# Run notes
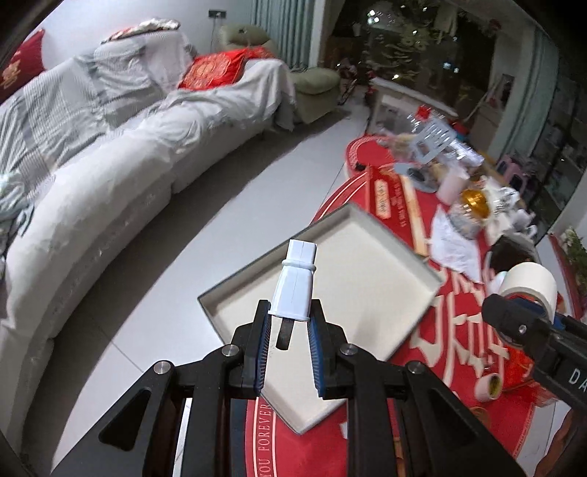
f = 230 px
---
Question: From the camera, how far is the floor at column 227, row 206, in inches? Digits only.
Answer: 40.9

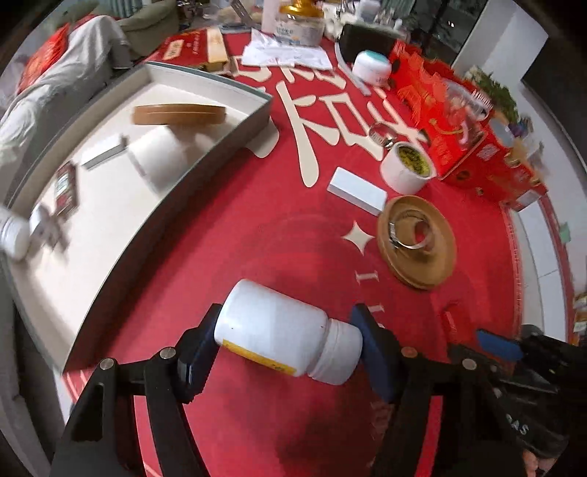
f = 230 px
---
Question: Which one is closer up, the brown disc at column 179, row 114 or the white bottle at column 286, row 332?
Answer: white bottle

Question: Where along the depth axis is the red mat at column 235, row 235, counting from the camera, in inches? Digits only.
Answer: 6.3

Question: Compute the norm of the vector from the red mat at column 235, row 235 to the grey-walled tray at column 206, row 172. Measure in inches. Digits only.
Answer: 2.1

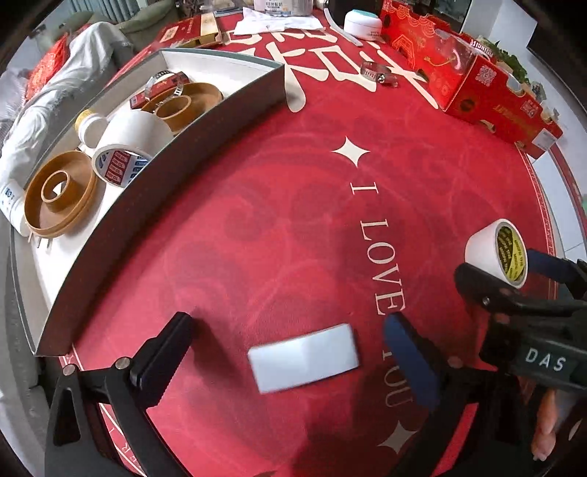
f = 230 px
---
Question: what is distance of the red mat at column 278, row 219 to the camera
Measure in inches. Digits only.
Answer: 5.0

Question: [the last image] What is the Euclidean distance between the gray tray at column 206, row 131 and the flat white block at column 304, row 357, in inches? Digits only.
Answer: 5.6

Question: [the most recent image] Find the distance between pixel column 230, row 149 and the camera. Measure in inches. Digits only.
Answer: 5.7

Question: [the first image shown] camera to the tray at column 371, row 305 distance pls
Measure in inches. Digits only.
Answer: 11.9

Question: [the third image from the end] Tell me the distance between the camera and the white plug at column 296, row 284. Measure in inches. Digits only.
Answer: 4.0

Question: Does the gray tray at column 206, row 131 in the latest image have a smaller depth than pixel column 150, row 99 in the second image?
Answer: yes

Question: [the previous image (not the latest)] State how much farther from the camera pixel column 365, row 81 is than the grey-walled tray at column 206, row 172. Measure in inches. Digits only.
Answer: 4.6

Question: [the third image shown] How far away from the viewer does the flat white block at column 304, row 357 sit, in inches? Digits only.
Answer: 4.0

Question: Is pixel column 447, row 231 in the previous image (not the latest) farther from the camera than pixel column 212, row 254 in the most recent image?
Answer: yes

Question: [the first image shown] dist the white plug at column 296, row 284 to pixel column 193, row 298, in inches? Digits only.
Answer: 29.4

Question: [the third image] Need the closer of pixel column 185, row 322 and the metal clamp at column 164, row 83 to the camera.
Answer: pixel column 185, row 322

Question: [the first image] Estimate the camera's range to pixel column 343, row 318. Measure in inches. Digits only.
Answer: 11.3

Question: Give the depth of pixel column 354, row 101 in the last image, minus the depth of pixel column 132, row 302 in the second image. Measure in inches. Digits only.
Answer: 1.2

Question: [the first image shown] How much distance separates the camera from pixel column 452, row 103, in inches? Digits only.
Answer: 91.5

